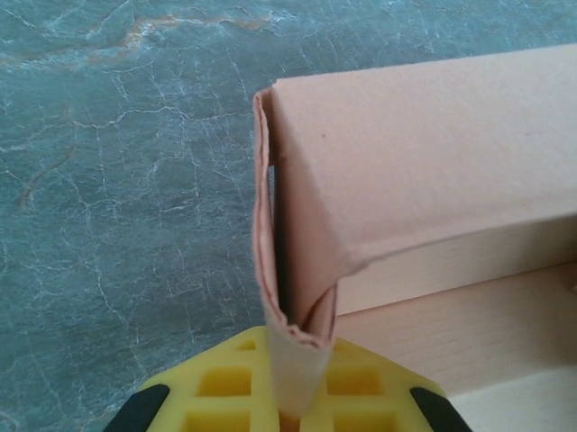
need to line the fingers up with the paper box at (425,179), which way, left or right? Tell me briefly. Relative to the end effector, the paper box at (425,179) falls on the right.
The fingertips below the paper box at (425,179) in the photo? Yes.
